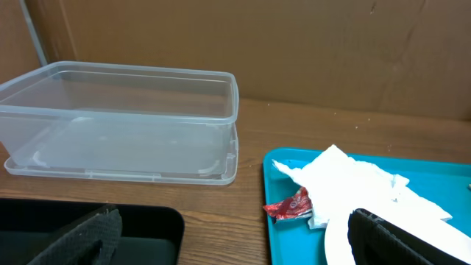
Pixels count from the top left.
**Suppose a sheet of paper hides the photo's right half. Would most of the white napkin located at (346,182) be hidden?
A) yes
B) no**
A) yes

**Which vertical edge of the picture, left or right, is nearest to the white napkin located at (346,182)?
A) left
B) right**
B) right

